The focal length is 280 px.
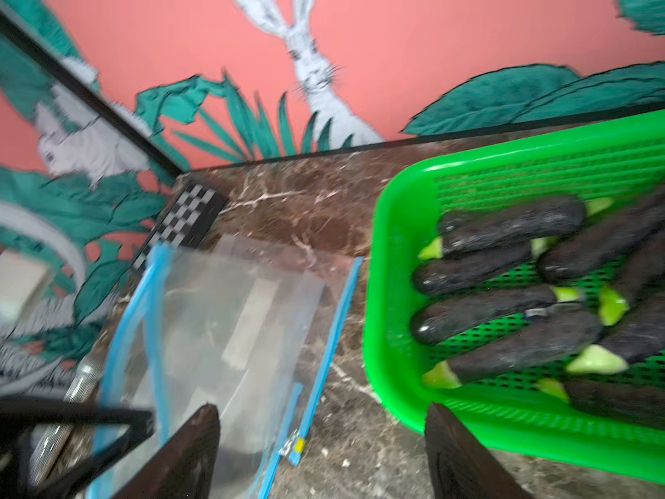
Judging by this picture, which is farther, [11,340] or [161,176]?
[161,176]

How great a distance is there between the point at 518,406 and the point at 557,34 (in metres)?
0.39

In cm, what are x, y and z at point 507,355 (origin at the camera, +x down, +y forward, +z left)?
(9.5, 27.5, -16.7)

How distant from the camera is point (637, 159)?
277 mm

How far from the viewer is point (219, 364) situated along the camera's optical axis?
447 millimetres

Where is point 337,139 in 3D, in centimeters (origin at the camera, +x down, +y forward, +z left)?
(-20.5, 56.7, -0.9)

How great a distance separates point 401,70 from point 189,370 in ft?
1.85

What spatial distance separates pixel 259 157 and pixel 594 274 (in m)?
0.62

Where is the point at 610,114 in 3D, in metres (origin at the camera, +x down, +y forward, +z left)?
(-0.165, 0.391, -0.365)

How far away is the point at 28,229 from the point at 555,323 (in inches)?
34.64

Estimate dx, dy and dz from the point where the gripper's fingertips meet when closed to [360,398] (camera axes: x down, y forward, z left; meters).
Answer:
(0.119, 0.250, -0.039)

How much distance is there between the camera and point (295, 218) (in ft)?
1.70

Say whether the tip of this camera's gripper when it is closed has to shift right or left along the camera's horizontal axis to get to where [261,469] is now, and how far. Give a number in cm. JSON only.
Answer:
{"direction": "left", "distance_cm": 8.9}

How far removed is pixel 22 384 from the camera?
0.54 m

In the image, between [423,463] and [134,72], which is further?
[134,72]

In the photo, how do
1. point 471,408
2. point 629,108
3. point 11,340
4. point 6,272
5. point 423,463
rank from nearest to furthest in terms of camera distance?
point 6,272, point 471,408, point 423,463, point 629,108, point 11,340

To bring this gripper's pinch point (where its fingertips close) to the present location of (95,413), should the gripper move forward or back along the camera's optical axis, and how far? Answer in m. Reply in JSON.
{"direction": "forward", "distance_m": 0.061}

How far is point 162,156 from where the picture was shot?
756mm

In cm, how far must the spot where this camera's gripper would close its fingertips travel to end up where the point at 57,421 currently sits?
15.7

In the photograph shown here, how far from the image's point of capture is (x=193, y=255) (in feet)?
1.94

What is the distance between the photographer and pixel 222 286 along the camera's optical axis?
1.703 feet

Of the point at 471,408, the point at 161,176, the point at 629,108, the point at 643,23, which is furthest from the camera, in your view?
the point at 161,176

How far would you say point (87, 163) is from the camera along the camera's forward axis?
62.4 cm

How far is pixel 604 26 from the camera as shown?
32.9cm

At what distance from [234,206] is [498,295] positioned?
516 millimetres

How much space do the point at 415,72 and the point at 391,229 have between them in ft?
0.80

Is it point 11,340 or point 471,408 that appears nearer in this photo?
point 471,408
